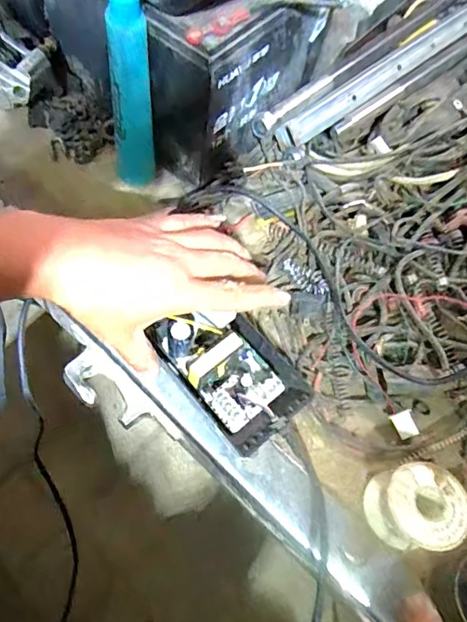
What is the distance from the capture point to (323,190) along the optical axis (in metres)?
0.493

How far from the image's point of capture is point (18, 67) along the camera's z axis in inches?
18.30

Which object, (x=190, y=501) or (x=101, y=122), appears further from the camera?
(x=190, y=501)

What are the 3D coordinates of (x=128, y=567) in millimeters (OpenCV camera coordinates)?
(-141, 339, 629)

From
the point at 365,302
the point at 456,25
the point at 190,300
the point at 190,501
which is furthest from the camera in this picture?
the point at 190,501

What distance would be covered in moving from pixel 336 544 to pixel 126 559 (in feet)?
1.240

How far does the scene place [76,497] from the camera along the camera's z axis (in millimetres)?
658

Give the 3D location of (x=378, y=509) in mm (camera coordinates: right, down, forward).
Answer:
(107, 149, 376)

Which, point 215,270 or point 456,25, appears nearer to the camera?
point 215,270

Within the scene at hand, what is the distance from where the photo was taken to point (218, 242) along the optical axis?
356 millimetres

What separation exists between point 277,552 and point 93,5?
646 millimetres

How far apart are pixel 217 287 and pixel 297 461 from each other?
0.163m

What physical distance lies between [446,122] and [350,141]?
93mm

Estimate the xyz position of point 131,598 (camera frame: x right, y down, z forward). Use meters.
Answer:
(-0.133, 0.368, 0.612)

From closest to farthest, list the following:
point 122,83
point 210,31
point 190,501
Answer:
1. point 210,31
2. point 122,83
3. point 190,501

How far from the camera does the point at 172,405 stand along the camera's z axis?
0.402 m

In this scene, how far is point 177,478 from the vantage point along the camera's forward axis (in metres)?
0.669

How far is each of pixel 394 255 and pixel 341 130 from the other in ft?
0.475

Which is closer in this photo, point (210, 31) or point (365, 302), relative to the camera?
point (210, 31)

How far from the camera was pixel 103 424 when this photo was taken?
2.216 feet

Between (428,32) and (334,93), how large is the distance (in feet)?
0.475

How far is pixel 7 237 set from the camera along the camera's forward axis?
0.278 m

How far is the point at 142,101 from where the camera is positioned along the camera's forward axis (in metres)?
0.415
